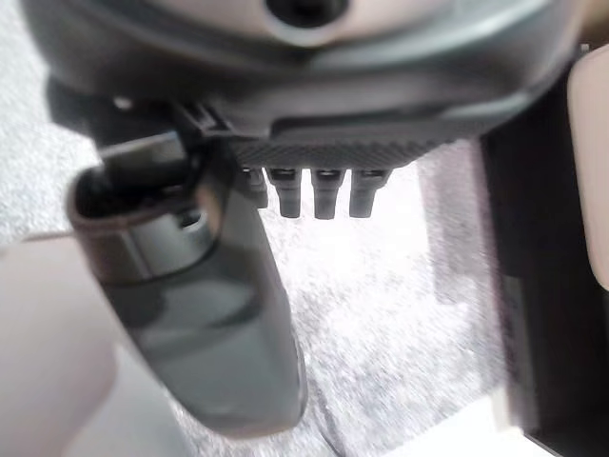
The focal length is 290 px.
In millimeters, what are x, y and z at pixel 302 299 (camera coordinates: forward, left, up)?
(514, 3, -113)

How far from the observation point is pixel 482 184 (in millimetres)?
584

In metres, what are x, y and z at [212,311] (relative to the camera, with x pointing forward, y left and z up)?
(0.066, 0.021, -0.017)

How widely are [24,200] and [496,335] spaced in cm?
88.0

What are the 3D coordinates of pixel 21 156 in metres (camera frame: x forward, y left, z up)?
(0.417, 0.412, 0.116)

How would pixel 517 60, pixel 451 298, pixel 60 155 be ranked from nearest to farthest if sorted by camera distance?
pixel 517 60 → pixel 60 155 → pixel 451 298

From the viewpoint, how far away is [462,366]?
0.591 meters

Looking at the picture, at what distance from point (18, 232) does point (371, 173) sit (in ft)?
1.772

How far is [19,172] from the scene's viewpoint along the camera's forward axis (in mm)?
417

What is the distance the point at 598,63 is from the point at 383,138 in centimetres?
45.2

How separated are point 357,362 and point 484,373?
0.292 meters

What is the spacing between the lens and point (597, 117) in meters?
0.333

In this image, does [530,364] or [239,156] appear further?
[530,364]

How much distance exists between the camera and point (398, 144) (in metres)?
0.068

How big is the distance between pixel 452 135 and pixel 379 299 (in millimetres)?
519

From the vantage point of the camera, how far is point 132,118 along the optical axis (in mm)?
54

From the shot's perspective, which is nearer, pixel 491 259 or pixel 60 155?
pixel 60 155

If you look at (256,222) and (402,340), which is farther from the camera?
(402,340)

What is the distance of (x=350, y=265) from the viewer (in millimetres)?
535

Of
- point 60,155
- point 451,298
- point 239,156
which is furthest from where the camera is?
point 451,298

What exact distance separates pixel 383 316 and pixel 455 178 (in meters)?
0.314

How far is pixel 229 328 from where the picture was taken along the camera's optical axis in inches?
2.74

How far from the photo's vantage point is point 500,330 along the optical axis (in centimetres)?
61.2
